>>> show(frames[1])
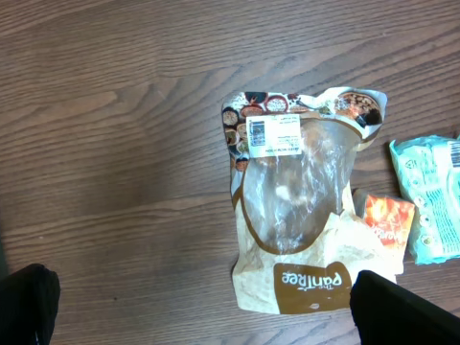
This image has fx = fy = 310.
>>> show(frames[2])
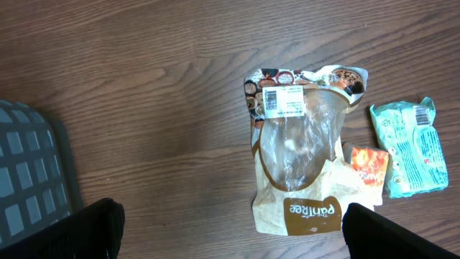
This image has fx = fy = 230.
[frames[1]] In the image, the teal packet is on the right.
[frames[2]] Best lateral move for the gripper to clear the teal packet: left.
